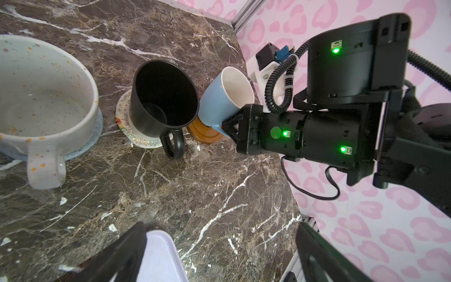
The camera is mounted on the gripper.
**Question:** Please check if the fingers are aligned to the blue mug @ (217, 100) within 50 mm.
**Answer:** yes

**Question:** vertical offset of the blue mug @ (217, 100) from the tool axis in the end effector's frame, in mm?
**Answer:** up by 22 mm

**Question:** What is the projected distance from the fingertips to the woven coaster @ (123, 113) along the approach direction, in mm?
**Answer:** 195 mm

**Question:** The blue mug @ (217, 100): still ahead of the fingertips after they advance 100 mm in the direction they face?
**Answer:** yes

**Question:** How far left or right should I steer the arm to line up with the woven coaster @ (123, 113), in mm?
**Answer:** left by 156 mm

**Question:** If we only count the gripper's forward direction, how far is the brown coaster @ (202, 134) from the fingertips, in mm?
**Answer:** 254 mm

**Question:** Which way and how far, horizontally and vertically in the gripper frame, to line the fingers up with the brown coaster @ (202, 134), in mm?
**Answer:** left by 34 mm; down by 56 mm

